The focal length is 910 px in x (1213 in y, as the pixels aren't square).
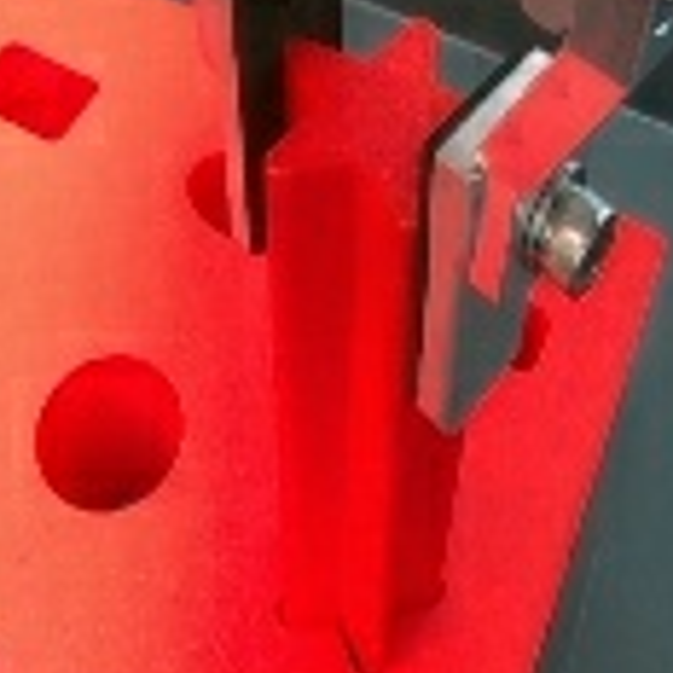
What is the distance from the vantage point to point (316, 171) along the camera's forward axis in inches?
4.91

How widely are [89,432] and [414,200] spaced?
0.463 ft

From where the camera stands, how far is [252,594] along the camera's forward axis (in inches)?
7.80

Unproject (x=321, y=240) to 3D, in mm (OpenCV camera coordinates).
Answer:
(-2, -10, 131)

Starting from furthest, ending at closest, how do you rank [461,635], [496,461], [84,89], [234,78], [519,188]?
[84,89] > [496,461] > [461,635] > [234,78] > [519,188]

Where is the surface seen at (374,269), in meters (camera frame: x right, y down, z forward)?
(0.005, -0.007, 0.130)

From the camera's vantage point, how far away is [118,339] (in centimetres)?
23.1

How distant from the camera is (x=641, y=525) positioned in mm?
270

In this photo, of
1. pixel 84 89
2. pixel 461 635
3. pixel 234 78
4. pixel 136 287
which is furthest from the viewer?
pixel 84 89

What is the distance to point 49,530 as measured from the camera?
20.3cm

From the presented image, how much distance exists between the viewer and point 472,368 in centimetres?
12.8

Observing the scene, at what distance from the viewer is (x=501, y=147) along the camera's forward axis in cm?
10.8

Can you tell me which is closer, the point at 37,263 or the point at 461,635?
the point at 461,635

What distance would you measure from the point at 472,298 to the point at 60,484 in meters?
0.144

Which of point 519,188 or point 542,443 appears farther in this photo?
point 542,443

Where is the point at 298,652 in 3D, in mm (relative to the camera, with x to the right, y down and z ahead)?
(-8, 51, 192)

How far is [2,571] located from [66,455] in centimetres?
3.9

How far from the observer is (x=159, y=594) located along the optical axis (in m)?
0.197

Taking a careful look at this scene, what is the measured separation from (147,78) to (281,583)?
0.139 meters

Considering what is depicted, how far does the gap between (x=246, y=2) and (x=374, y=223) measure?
2.9cm

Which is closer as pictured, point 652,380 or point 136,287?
point 136,287

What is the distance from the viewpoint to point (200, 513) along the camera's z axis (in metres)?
0.207

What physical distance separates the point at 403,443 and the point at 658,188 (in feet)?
0.743
